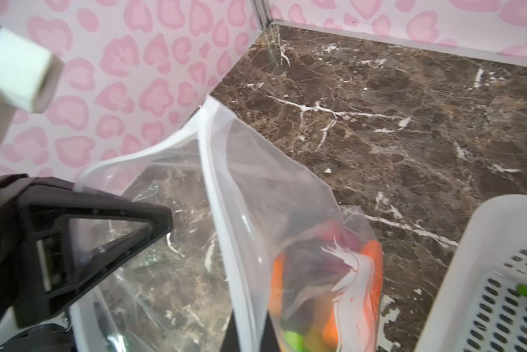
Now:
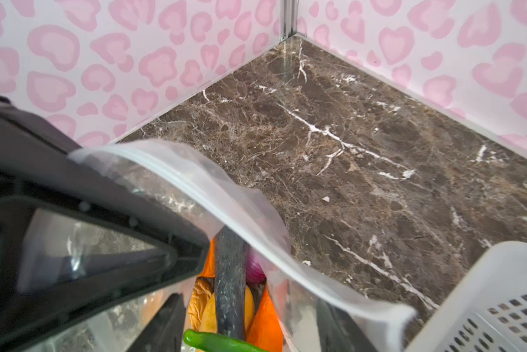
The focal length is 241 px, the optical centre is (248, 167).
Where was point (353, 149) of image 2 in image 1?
[346, 116]
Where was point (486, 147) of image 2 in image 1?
[483, 70]
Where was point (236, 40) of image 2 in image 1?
[218, 49]
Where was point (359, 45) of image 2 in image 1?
[333, 11]
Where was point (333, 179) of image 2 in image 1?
[331, 150]
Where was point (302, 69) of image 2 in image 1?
[283, 54]
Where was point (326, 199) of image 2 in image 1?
[328, 171]
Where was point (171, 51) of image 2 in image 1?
[163, 81]
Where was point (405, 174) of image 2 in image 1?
[401, 124]
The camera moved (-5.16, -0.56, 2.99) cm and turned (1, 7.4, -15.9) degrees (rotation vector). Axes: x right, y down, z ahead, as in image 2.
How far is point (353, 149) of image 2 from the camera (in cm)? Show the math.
Match in image 1: (346, 116)
Lens distortion: small
Corrected for the turn = (346, 116) rotated by (-1, -7.4, 15.9) degrees = (320, 146)
Disparity in x = 320 - 353 = -33 px
Pixels from centre = 320 - 248 = 72 px
Depth = (focal length · move right - pixels from centre · move ahead) / disparity = (241 · (-5.16) - 72 · 2.99) / (-33) = (-1243.56 - 215.28) / (-33) = -1458.84 / (-33) = 44.2 cm
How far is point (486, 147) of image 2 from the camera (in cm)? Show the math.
Match in image 1: (483, 70)
Lens distortion: small, but non-square pixels can throw off triangulation
Depth ≈ 40.7 cm
